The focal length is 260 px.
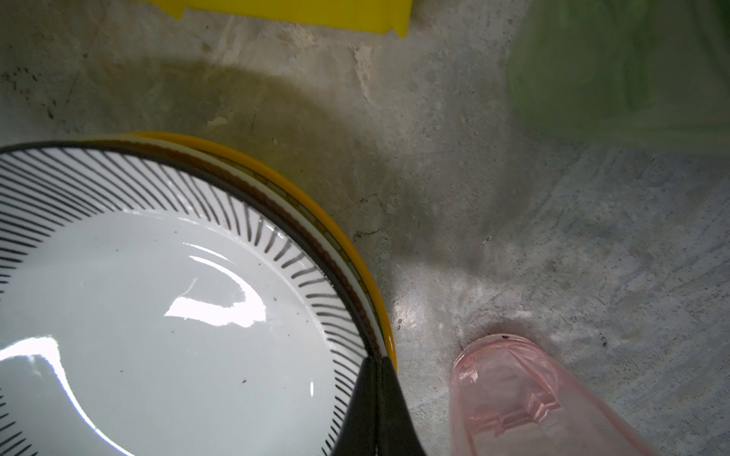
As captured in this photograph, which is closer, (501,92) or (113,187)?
(113,187)

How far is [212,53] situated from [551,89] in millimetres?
164

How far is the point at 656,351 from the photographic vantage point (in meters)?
0.14

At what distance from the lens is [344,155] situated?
0.438 feet

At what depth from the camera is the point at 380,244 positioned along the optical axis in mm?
142

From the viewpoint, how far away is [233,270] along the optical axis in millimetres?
113

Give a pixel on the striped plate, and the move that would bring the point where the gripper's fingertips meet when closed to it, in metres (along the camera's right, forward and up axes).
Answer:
(158, 295), offset (-0.099, 0.024, 0.020)

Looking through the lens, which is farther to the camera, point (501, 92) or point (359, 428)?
point (501, 92)

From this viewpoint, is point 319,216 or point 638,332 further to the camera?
point 638,332

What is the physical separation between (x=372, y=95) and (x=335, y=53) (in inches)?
0.98

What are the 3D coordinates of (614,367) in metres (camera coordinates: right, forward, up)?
(0.138, 0.148, -0.077)

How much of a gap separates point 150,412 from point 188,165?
0.13m

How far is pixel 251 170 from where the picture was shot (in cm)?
9.4

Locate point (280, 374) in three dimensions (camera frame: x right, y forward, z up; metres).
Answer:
(-0.047, 0.127, -0.070)

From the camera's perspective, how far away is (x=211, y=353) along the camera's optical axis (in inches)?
4.94

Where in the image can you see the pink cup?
(513,394)

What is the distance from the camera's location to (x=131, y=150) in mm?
82

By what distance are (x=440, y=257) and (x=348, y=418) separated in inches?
3.67

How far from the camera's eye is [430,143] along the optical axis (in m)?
0.13
